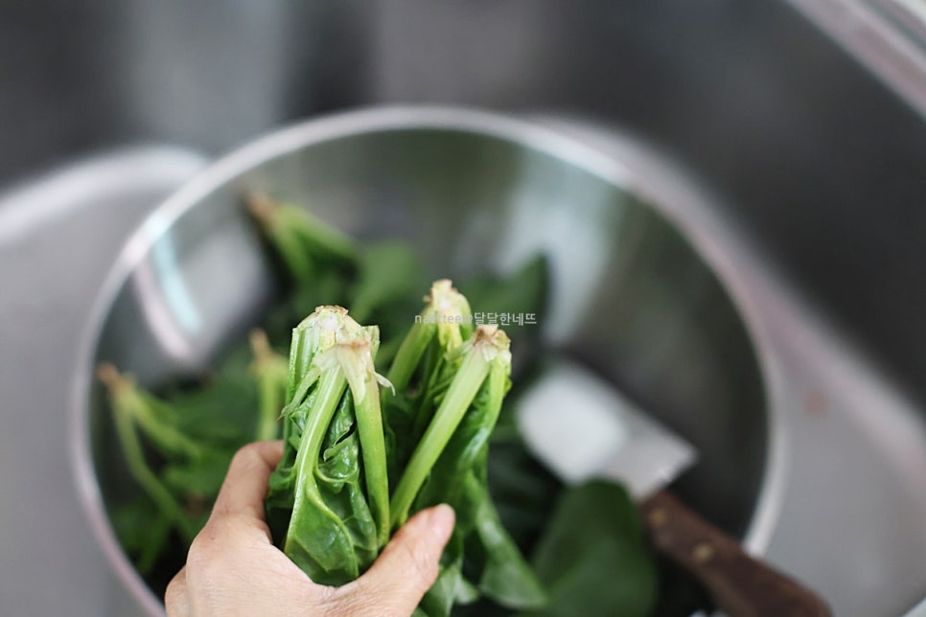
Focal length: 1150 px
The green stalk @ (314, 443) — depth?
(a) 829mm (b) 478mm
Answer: (b) 478mm
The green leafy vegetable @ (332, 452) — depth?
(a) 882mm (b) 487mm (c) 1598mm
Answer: (b) 487mm
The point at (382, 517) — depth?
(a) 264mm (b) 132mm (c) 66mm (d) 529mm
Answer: (d) 529mm
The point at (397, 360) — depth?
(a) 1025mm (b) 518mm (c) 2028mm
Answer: (b) 518mm
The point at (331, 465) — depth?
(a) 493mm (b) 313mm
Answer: (a) 493mm
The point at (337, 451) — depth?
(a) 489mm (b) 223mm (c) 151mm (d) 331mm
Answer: (a) 489mm
